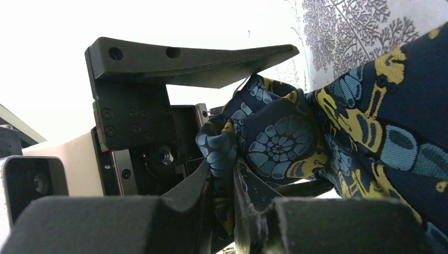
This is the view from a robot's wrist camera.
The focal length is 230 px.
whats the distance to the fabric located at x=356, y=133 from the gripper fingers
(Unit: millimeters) 82 millimeters.
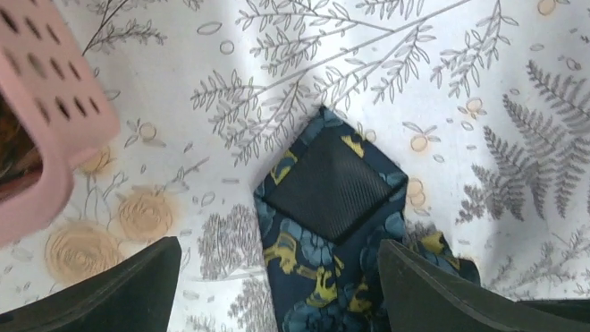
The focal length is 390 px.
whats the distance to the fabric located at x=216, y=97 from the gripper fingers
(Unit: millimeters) 81 millimeters.
